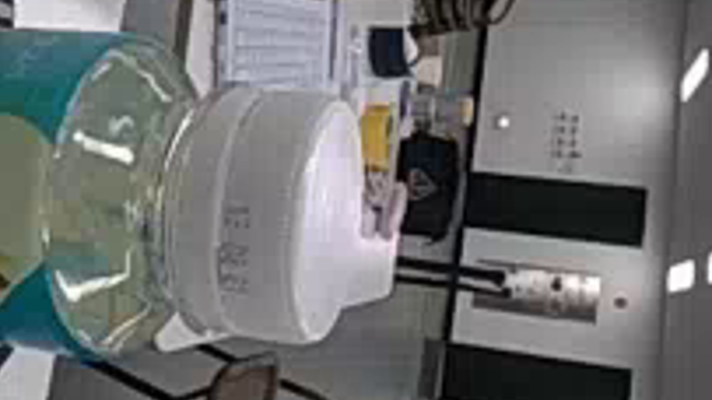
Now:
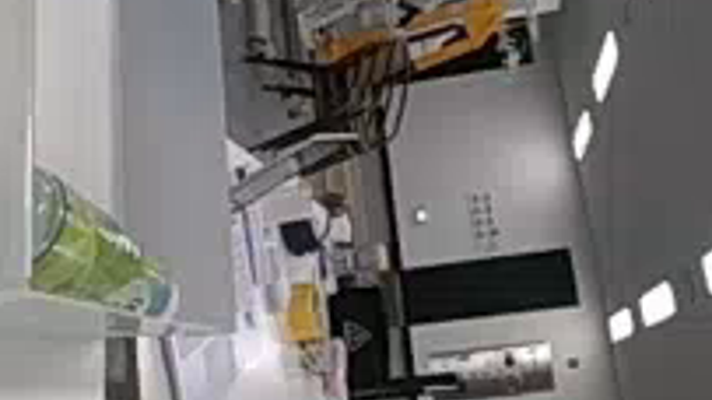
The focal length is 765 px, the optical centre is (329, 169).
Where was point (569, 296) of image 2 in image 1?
[634, 237]
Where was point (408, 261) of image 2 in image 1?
[479, 164]
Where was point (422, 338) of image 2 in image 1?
[475, 242]
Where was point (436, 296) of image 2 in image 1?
[499, 205]
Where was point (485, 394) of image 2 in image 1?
[525, 310]
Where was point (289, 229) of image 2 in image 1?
[378, 38]
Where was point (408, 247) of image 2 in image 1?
[483, 149]
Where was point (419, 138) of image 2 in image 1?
[519, 42]
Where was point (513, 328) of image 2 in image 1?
[569, 254]
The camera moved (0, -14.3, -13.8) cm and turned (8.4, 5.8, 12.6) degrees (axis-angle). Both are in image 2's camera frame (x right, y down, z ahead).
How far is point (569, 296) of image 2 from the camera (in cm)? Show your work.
In image 1: (634, 237)
Lens distortion: small
Without the rotation = (634, 237) rotated by (-8.4, -5.8, -12.6) degrees = (572, 288)
Disparity in y = 288 - 296 = -8 px, too small to triangulate
Depth ≈ 822.6 cm
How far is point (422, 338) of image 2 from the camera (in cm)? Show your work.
In image 1: (475, 242)
Lens distortion: small
Without the rotation = (475, 242) rotated by (-8.4, -5.8, -12.6) degrees = (424, 329)
Disparity in y = 329 - 338 = -9 px, too small to triangulate
Depth ≈ 837.5 cm
